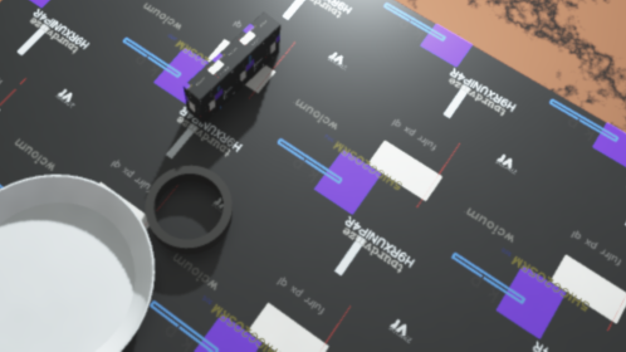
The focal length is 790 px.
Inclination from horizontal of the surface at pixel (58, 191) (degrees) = 40
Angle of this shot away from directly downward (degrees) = 22
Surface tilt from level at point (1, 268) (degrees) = 0
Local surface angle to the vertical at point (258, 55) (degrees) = 1
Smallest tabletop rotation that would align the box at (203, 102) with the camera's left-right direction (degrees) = 49
